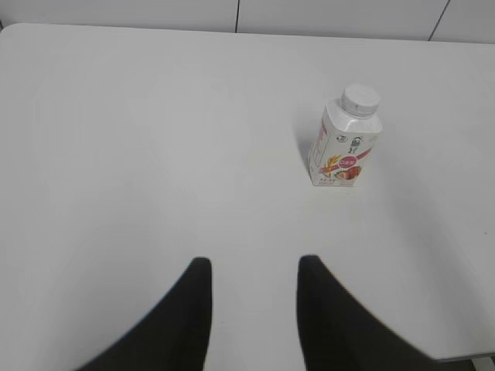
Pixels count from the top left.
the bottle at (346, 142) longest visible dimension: 10.4 centimeters
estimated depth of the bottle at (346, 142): 34.4 centimeters
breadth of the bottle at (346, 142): 5.2 centimeters
